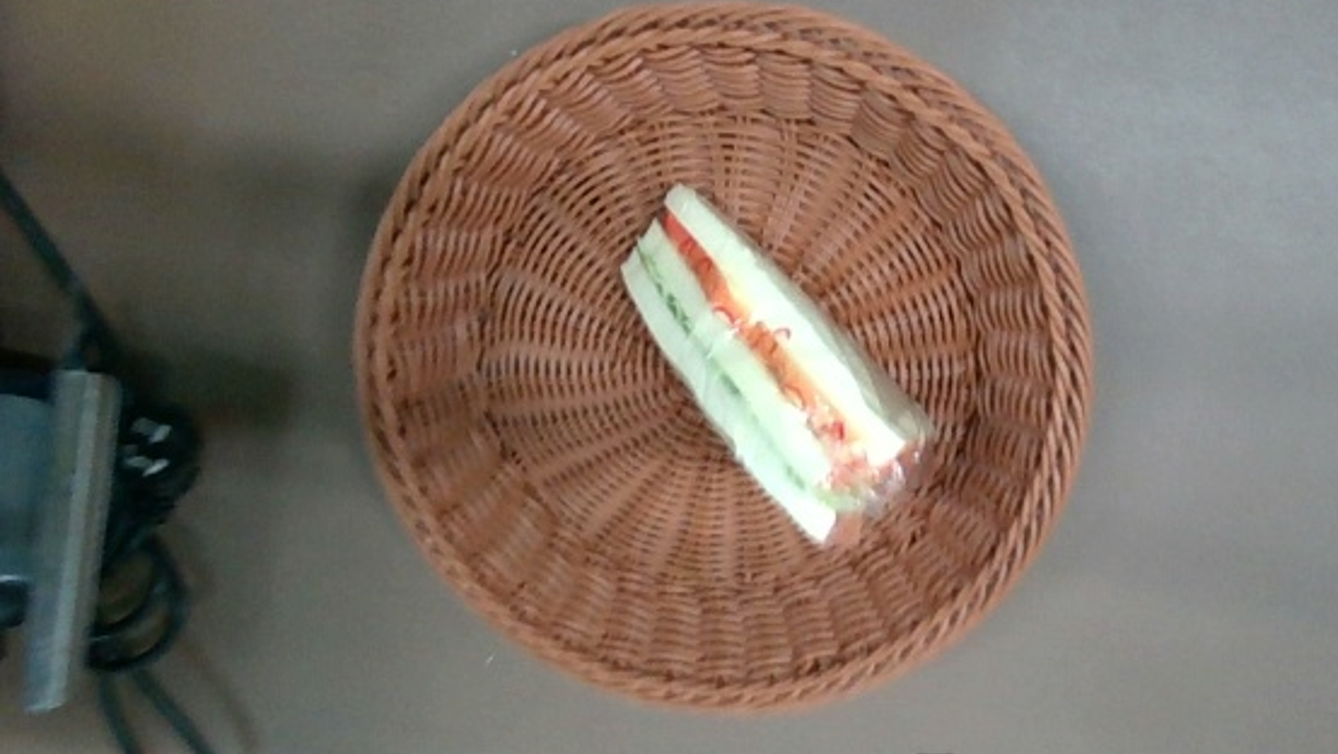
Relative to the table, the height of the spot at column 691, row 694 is 2 in.
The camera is 16 in above the table.
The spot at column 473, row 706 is 0 in above the table.
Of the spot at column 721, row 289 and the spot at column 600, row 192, the spot at column 600, row 192 is lower.
